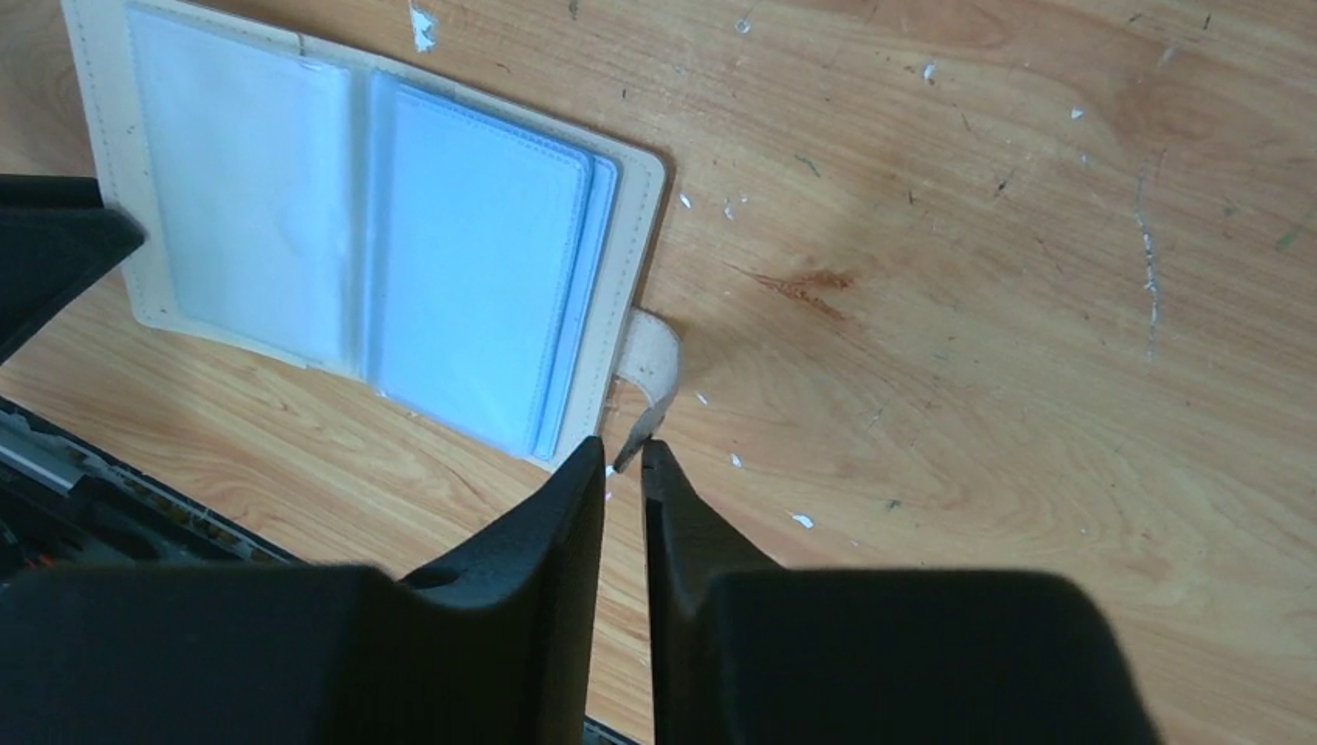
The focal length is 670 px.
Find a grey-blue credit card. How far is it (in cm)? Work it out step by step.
Pixel: (468, 295)
Endpoints: (88, 126), (674, 336)
Size in the image = sqrt((674 - 88)^2 + (336 - 126)^2) = 622 px
Physical size ≈ 17.8 cm
Depth = focal length * physical size / size in the image = 670 * 17.8 / 622 = 19.2 cm
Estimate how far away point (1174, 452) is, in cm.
15.2
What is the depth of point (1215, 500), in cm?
15.4
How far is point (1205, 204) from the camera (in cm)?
13.0
